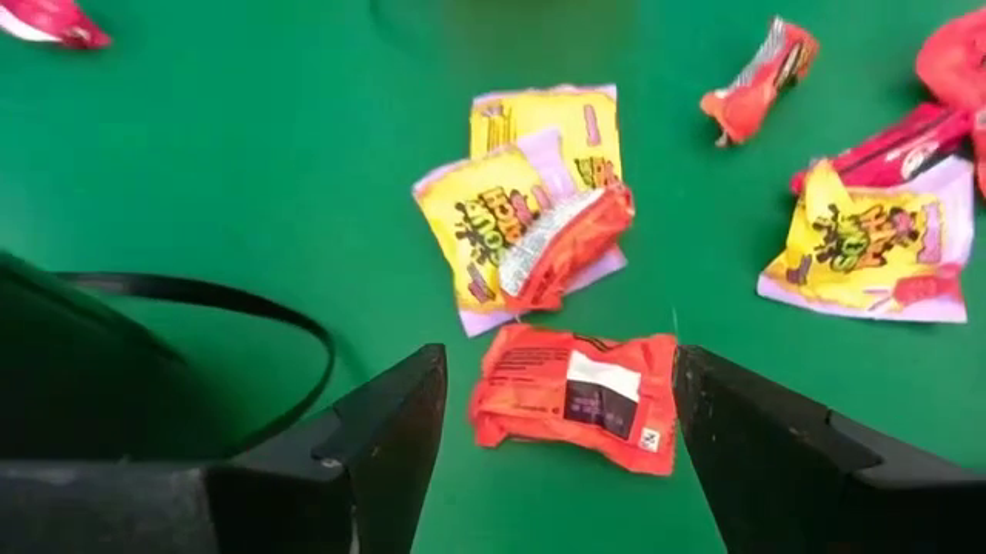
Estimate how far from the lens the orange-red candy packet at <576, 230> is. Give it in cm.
Roughly 21.3 centimetres from the viewpoint.
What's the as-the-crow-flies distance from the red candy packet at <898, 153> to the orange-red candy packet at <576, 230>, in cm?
I'd say 15.3 centimetres.
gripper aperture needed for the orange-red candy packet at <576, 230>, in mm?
Maybe 29 millimetres.
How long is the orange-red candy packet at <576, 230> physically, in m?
It's about 0.074 metres long.
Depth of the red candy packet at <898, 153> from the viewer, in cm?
22.3 centimetres or so.
